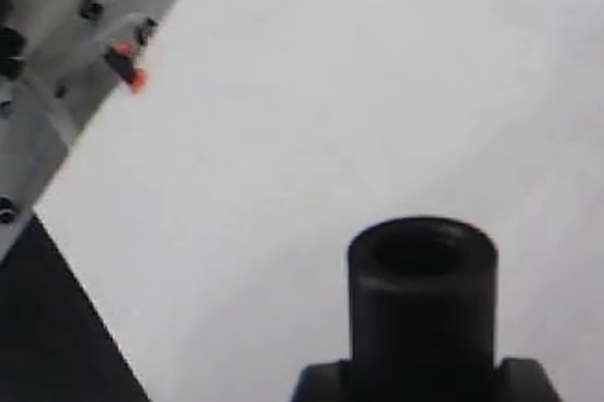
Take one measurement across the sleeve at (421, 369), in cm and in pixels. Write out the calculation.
True span ≈ 1.7 cm
Edge pixels: (350, 369), (495, 369)
Span in pixels = 495 − 350 = 145 px
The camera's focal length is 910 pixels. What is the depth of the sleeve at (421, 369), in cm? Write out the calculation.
Distance from the camera = focal length × true span / span in pixels = 910 × 1.7 / 145 = 10.7 cm
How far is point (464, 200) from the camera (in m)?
0.433
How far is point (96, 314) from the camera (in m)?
0.603
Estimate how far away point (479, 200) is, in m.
0.427
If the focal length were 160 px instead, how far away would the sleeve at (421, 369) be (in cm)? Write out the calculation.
Distance from the camera = focal length × true span / span in pixels = 160 × 1.7 / 145 = 1.9 cm
